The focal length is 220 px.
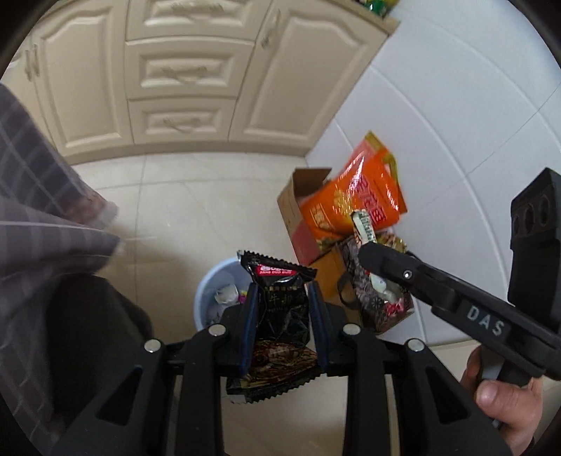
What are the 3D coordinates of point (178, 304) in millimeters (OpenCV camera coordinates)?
(-322, 218, 595)

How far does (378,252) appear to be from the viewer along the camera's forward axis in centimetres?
12.9

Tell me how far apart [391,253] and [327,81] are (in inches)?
30.56

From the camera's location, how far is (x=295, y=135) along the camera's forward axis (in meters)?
0.89

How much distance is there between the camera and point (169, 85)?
1.656 feet

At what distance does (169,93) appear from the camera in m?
0.53

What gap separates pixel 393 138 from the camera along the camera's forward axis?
568mm

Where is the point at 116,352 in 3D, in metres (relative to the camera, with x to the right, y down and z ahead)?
(-0.144, 0.102, 0.124)

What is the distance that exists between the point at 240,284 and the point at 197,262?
179mm

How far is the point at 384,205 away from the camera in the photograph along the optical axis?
0.60 m

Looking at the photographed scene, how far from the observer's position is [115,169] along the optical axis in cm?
67.7

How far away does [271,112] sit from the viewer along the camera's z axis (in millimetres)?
741

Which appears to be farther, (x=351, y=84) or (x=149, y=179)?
(x=149, y=179)

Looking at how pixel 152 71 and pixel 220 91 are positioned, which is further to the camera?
pixel 220 91

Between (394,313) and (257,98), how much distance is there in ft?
2.74

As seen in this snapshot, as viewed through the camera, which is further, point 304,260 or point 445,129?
point 304,260

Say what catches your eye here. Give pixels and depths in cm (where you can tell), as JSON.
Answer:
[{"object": "pale blue waste bin", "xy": [210, 291]}, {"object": "green wrapper", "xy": [363, 226], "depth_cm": 15.0}, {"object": "checked sleeve", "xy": [31, 196]}, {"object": "crumpled black snack wrapper", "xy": [278, 315], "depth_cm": 11.0}]

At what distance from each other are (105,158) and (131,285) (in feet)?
1.91
